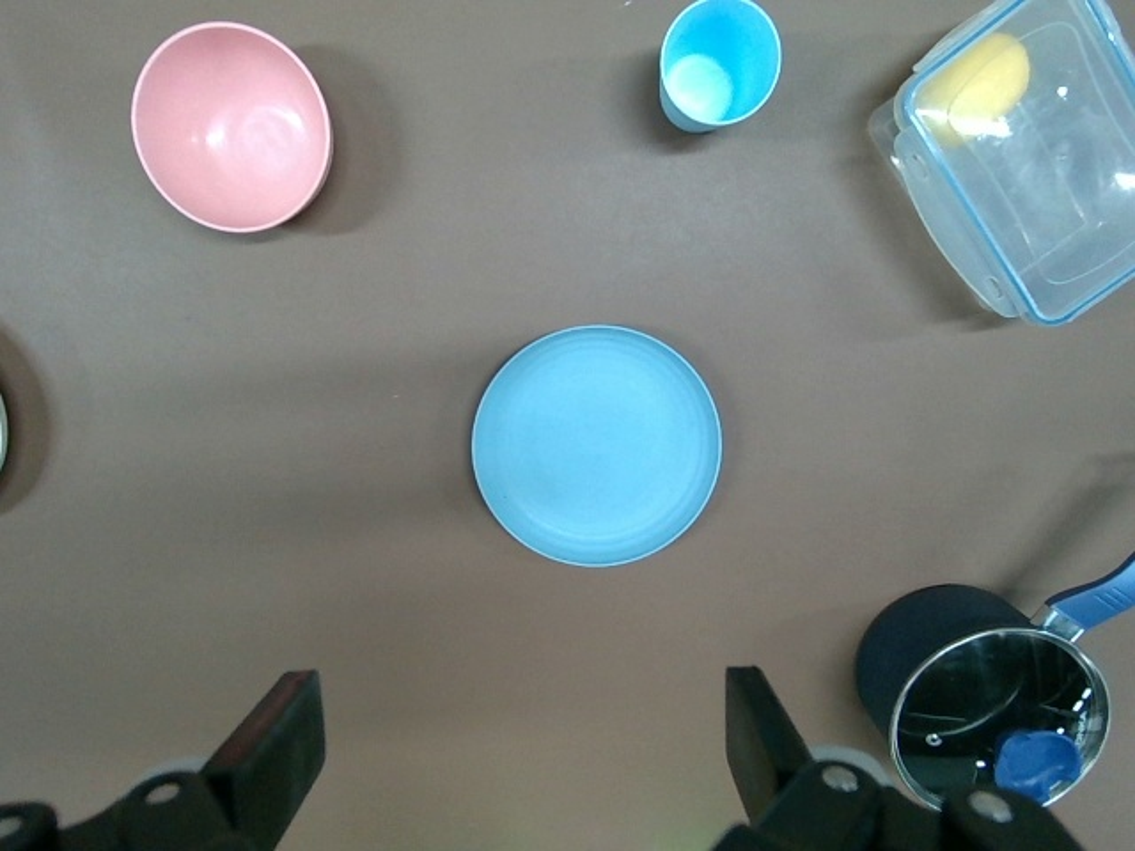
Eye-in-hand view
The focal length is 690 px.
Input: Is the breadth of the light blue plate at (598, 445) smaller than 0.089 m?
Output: No.
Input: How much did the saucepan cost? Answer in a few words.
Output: Can't tell from the photo
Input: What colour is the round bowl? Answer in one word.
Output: Pink
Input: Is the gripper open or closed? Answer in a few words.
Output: It is open
